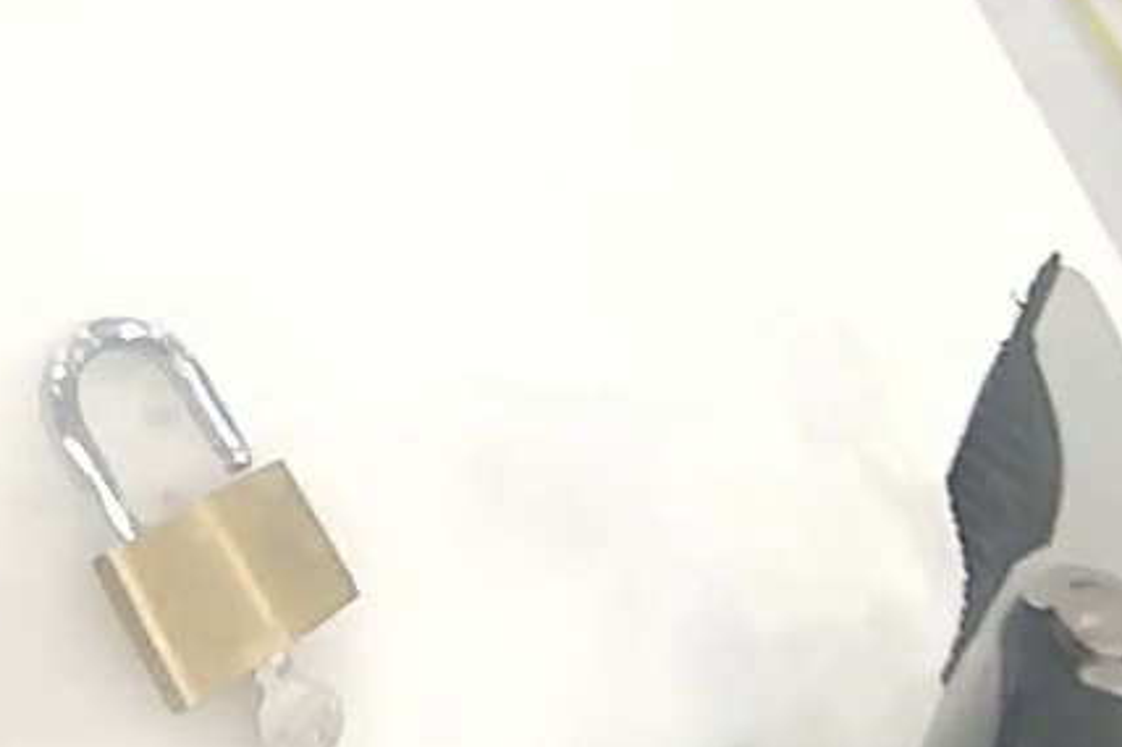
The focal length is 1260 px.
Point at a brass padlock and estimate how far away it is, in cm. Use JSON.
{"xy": [229, 583], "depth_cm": 24.7}
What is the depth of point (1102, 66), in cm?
280.4
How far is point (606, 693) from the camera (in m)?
0.301
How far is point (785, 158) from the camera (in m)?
0.471
